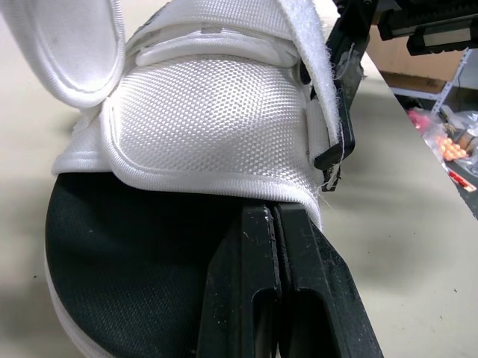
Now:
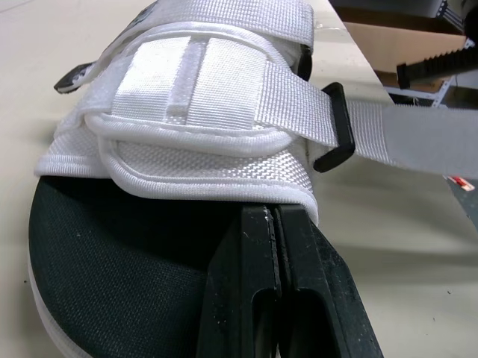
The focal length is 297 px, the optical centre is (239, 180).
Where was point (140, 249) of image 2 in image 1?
[144, 247]
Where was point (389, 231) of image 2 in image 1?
[393, 232]
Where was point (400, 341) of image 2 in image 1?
[404, 342]
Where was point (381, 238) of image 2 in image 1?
[385, 238]
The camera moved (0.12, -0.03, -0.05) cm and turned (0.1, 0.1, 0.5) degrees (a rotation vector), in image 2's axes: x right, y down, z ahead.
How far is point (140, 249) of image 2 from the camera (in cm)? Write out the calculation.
In image 1: (144, 247)
Lens distortion: small
Corrected for the turn = (144, 247) rotated by (-0.1, -0.1, -0.5) degrees = (144, 248)
Disparity in x = 144 − 140 = 4 px, too small to triangulate
Estimated depth ≈ 9.1 cm
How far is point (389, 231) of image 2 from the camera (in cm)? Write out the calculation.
In image 1: (393, 232)
Lens distortion: small
Corrected for the turn = (393, 232) rotated by (-0.1, -0.1, -0.5) degrees = (393, 231)
Disparity in x = 393 − 389 = 4 px, too small to triangulate
Estimated depth ≈ 12.3 cm
